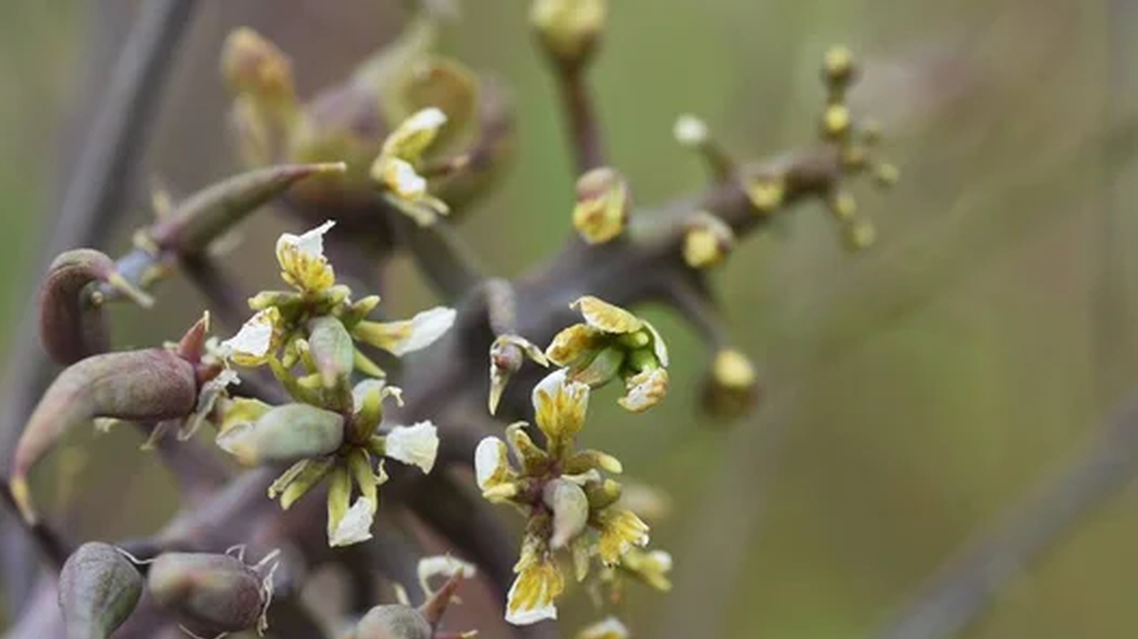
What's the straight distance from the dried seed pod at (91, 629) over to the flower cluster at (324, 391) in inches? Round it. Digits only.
1

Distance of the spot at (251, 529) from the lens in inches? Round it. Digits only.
8

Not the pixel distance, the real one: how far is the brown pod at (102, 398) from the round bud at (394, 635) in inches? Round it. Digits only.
1

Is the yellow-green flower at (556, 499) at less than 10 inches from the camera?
yes

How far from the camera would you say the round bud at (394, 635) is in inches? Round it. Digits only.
7

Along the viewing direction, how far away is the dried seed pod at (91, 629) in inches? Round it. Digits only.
6

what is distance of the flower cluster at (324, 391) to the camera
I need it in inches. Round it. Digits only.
7

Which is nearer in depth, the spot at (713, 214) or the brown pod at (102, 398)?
brown pod at (102, 398)

